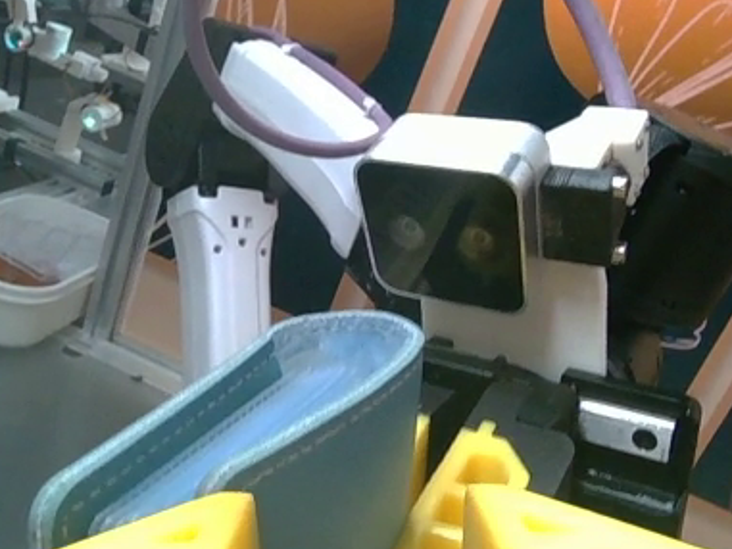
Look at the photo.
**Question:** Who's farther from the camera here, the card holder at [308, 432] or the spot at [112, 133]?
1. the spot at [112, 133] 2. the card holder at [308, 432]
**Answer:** 1.

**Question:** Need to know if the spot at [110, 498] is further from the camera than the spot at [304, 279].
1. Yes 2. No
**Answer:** 2.

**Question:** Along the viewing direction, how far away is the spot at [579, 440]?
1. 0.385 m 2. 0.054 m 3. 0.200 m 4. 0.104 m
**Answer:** 3.

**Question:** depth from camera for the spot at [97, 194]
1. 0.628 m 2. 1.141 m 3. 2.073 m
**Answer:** 2.

